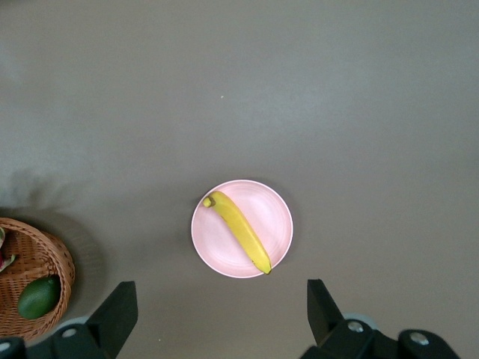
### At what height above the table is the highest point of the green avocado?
Measured up from the table, the highest point of the green avocado is at 7.5 centimeters.

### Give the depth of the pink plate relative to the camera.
By my estimate, the pink plate is 56.9 centimeters from the camera.

